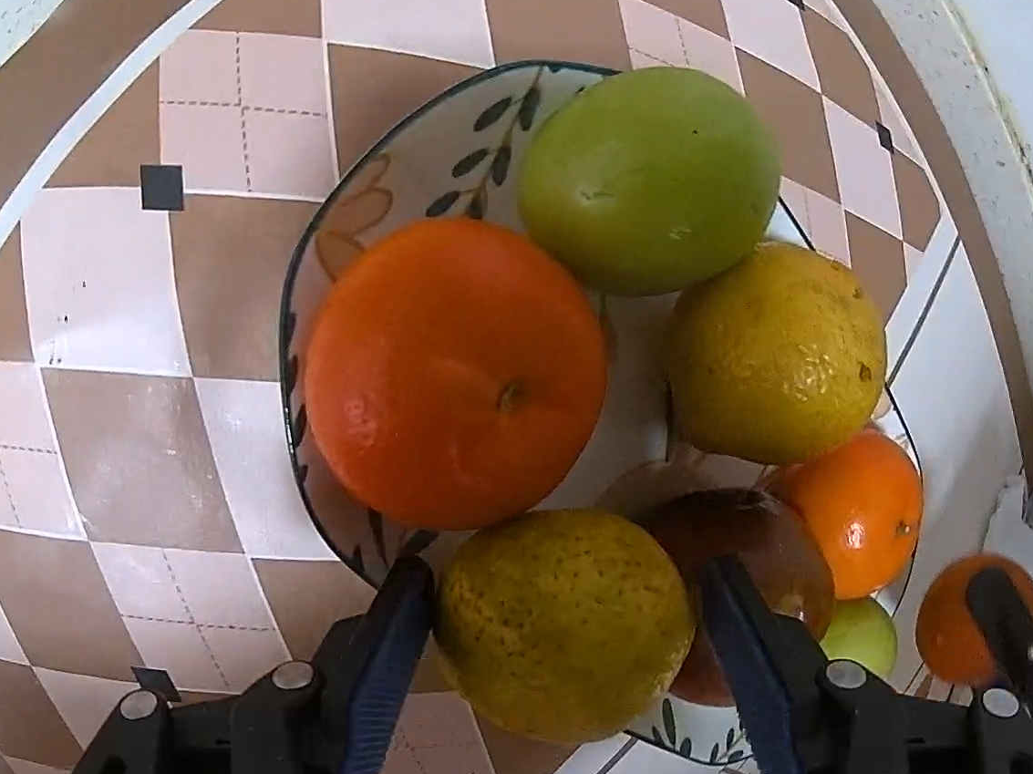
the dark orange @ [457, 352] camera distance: 3.6 in
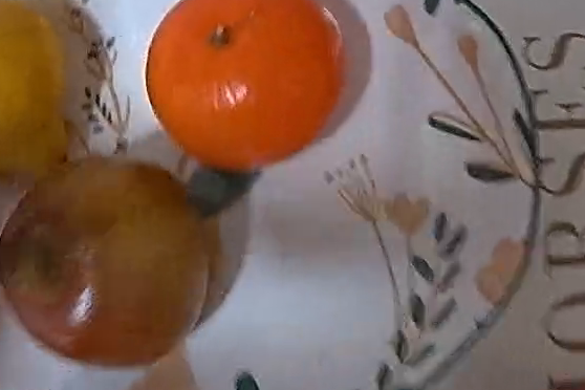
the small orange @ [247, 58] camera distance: 6.8 in
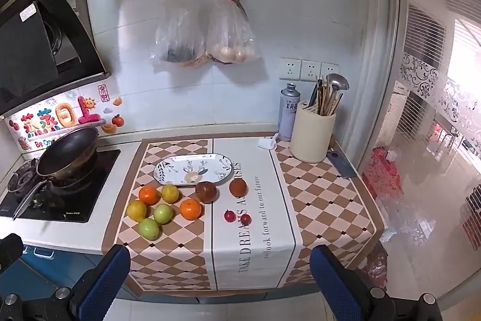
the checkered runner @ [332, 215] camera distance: 23.3 in
